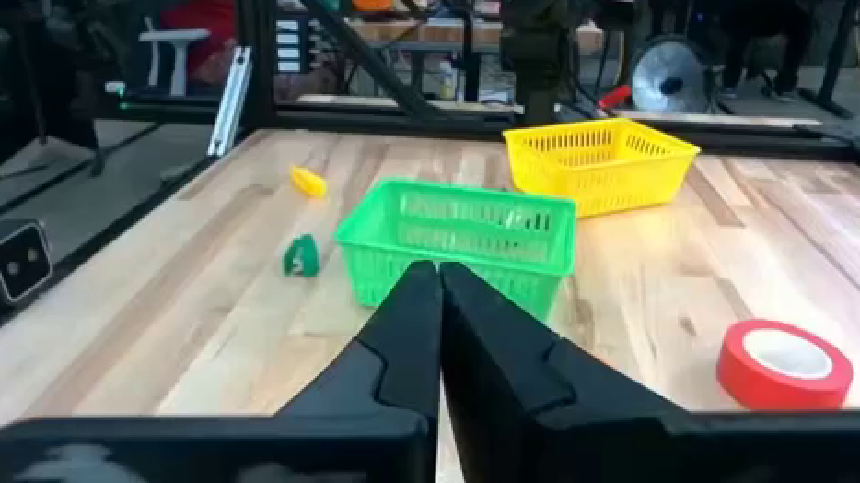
the orange-red tape roll side-to-side offset relative to the gripper (centimetres; positive means right): +20
the orange-red tape roll offset from the jaw tips along pointing direction (centimetres): 18
Camera frame vertical offset sign from the gripper's centerline for the orange-red tape roll: down
